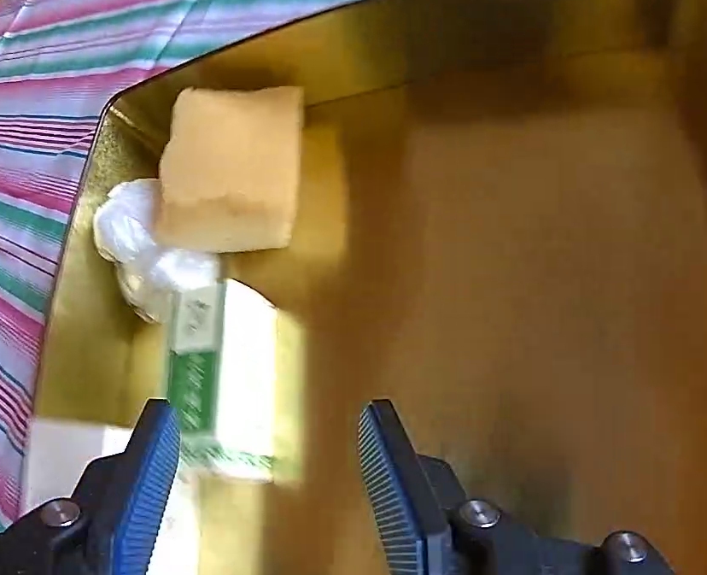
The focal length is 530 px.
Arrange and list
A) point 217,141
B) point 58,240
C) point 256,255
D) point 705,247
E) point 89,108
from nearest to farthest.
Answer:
point 705,247 → point 217,141 → point 256,255 → point 58,240 → point 89,108

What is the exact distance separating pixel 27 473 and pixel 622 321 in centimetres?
22.9

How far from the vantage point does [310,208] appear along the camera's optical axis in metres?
0.225

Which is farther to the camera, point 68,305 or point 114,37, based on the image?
point 114,37

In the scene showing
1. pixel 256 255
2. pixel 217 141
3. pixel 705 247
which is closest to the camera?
pixel 705 247

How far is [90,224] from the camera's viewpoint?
0.718ft

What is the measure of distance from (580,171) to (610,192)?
15 mm

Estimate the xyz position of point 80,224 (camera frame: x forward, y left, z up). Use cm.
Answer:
(21.4, 12.3, 2.9)

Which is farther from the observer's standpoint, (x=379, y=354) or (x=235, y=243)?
(x=235, y=243)

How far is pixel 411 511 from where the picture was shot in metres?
0.084

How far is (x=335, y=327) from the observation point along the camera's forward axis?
0.671 feet

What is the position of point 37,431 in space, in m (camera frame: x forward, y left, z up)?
(0.173, 0.121, -0.058)

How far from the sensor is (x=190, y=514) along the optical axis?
193mm

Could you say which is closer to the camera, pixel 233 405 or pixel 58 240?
pixel 233 405

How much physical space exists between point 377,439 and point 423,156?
0.137 metres

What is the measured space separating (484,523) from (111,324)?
203 millimetres

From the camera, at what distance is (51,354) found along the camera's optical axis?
193 millimetres

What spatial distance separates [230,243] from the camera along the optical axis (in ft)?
0.710

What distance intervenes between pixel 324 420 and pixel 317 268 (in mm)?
62

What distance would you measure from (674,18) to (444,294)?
15.0cm

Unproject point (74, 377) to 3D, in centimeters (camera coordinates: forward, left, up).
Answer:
(20.4, 12.0, -4.0)

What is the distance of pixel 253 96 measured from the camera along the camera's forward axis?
21.7cm

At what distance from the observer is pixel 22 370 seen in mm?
266
